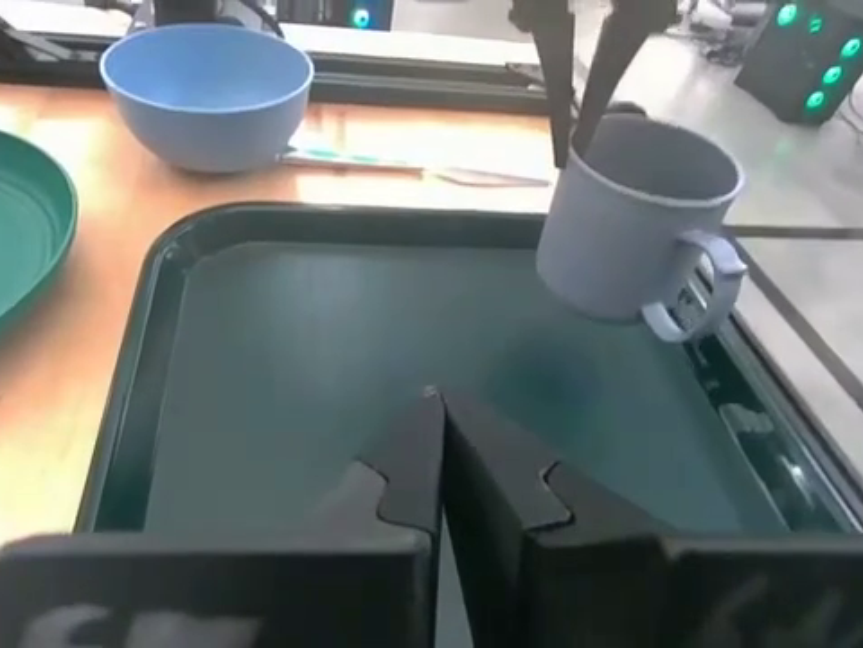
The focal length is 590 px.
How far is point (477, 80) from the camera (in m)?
0.597
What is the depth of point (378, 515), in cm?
6.4
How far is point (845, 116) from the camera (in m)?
3.021
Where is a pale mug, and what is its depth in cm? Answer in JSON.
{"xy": [628, 242], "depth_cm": 28.6}
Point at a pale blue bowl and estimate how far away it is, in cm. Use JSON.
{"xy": [207, 81], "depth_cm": 48.2}
